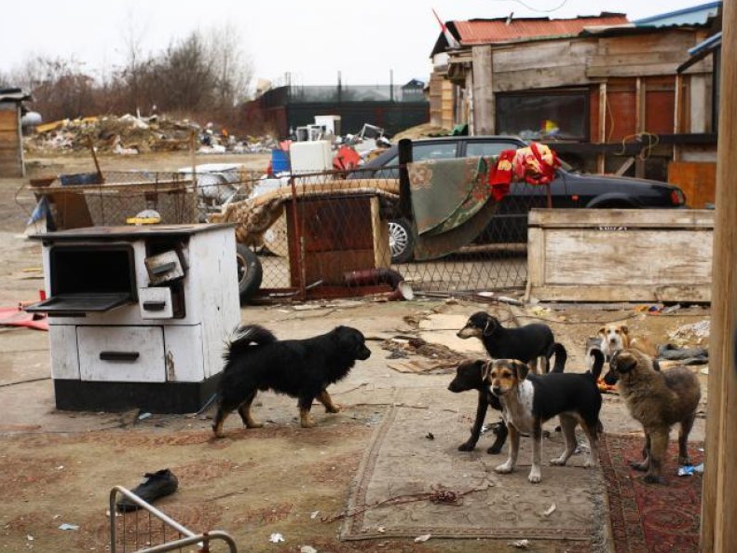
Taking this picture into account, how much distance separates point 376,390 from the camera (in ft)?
24.6

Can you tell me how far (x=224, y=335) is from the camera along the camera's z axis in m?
7.35

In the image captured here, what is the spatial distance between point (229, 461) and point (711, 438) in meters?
3.71

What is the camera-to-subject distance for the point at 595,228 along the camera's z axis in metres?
10.7

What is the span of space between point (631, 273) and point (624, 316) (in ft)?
2.25

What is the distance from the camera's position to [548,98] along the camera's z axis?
1846 centimetres

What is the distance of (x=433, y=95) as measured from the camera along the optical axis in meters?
35.2

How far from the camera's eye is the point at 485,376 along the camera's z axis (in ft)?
17.8

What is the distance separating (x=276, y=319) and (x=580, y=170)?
8698mm

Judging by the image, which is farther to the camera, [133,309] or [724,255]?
[133,309]

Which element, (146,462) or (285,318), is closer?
(146,462)

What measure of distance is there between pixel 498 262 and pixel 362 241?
2586 mm

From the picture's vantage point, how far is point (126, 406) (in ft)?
23.2

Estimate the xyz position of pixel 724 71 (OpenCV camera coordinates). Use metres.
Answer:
(0.86, -0.50, 2.34)

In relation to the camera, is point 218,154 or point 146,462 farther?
point 218,154

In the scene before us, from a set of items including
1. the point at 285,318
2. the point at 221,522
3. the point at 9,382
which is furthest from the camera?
the point at 285,318

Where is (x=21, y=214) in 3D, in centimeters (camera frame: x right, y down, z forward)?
(-794, -141, 2206)

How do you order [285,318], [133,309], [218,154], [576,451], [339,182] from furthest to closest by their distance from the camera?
[218,154], [339,182], [285,318], [133,309], [576,451]

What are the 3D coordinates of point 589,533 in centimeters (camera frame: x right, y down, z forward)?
(101, 117, 439)

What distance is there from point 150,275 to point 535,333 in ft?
9.10

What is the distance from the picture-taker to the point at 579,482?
5.12m

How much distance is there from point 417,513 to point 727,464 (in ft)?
9.22

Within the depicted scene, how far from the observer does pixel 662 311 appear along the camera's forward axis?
1020 centimetres
